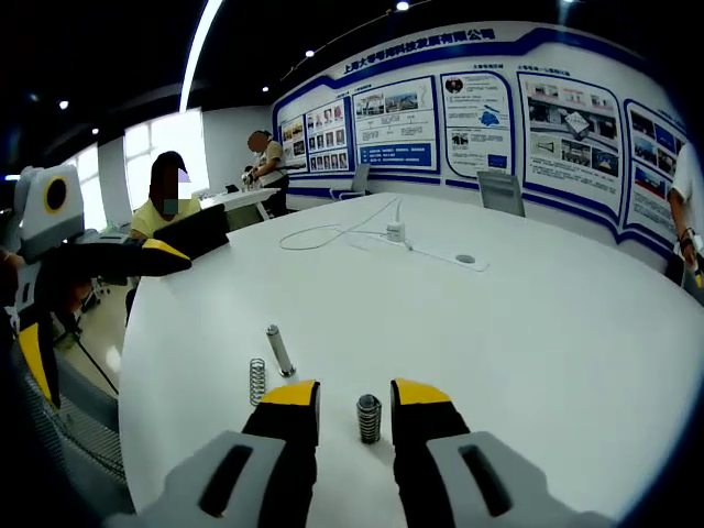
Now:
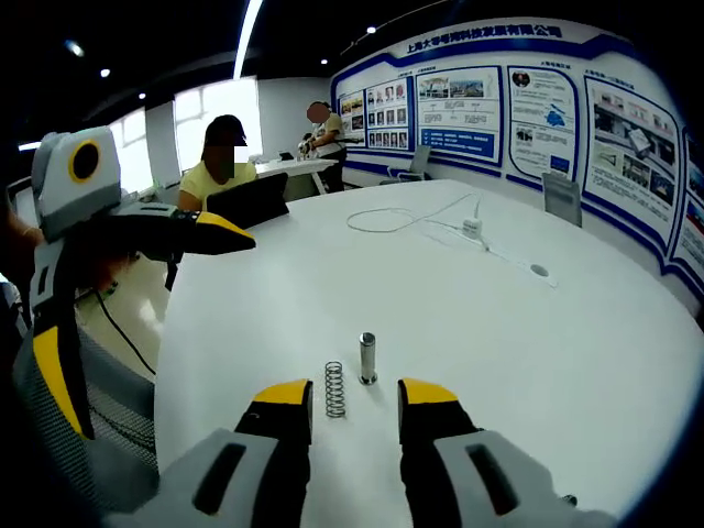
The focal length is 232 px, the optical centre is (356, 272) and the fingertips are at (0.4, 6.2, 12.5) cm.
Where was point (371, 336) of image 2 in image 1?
[275, 327]
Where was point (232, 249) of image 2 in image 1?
[174, 270]
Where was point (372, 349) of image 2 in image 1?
[278, 338]
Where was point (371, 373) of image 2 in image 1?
[288, 366]
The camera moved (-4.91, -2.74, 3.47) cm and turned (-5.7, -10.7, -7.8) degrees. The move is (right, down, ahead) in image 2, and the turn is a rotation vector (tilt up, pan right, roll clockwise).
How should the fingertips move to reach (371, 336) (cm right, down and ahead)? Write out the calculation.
In image 1: (275, 327)
Lens distortion: too large to triangulate
Depth by eye ≈ 16.7 cm
Right of the camera = (x - centre x) * depth / focal length = (371 - 356) * 16.7 / 232 = 1.1 cm
Down from the camera = (y - centre y) * depth / focal length = (336 - 272) * 16.7 / 232 = 4.6 cm
From the fingertips = (right, down, depth) - fingertips = (1.1, 4.6, 16.7) - (0.4, 6.2, 12.5) = (0.7, -1.6, 4.2) cm
Is that point where the fingertips would close? no
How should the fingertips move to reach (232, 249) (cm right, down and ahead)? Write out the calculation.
In image 1: (174, 270)
Lens distortion: too large to triangulate
Depth by eye ≈ 15.7 cm
Right of the camera ≈ -9.4 cm
Down from the camera ≈ -1.8 cm
From the fingertips = (right, down, depth) - fingertips = (-9.4, -1.8, 15.7) - (0.4, 6.2, 12.5) = (-9.8, -8.0, 3.2) cm
Is that point where the fingertips would close? no
